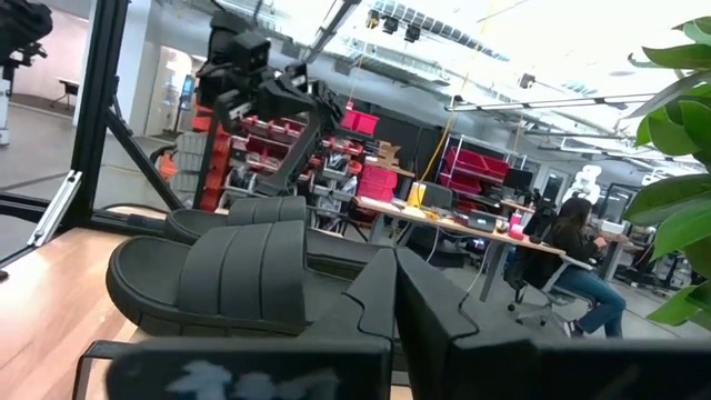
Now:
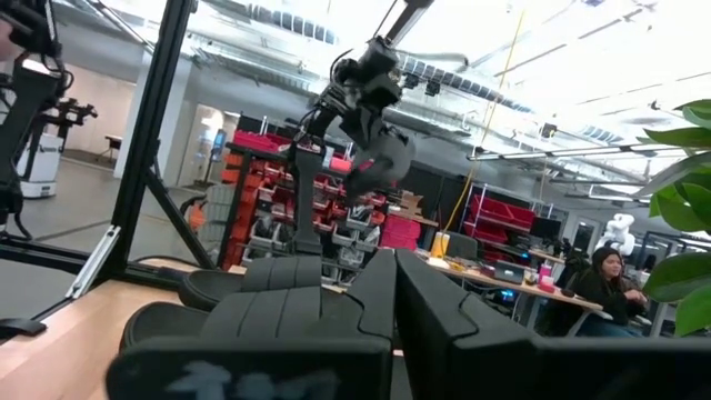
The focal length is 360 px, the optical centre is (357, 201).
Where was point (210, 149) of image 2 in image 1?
[178, 96]
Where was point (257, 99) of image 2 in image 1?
hidden
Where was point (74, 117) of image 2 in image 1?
[20, 56]
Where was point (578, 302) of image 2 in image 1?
[544, 249]
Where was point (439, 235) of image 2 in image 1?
[415, 185]
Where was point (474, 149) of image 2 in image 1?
[453, 99]
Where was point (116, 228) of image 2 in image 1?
[77, 173]
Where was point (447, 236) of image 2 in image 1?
[423, 186]
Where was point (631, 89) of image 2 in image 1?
[610, 39]
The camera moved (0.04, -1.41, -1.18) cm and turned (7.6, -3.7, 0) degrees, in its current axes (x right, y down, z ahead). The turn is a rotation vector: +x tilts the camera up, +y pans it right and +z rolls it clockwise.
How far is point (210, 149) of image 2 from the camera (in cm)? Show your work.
Match in image 1: (178, 96)
Lens distortion: small
Without the rotation = (178, 96) rotated by (-7.6, 3.7, 0) degrees = (211, 148)
Disparity in x = 211 − 210 = 1 px, too small to triangulate
Depth ≈ 471.6 cm
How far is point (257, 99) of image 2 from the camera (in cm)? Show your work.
Match in image 1: hidden, so can't triangulate
Depth ≈ 482.3 cm
